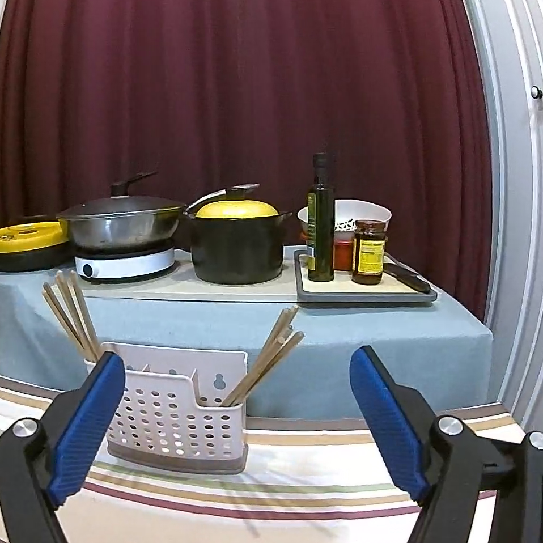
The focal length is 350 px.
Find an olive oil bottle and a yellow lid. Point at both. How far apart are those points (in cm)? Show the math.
Olive oil bottle: at (322, 201), depth ≈ 68.4 cm
Yellow lid: at (221, 209), depth ≈ 74.1 cm
Offset across the image ≈ 20.6 cm
Depth offset = 74.1 − 68.4 = 5.7 cm
Straight-line distance = √(offset across the image² + depth offset²) = √(20.6² + 5.7²) = 21.4 cm
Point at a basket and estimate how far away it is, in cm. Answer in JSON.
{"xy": [170, 421], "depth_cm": 36.4}
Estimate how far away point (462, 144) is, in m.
0.776
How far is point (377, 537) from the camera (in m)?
0.255
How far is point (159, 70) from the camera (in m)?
1.023
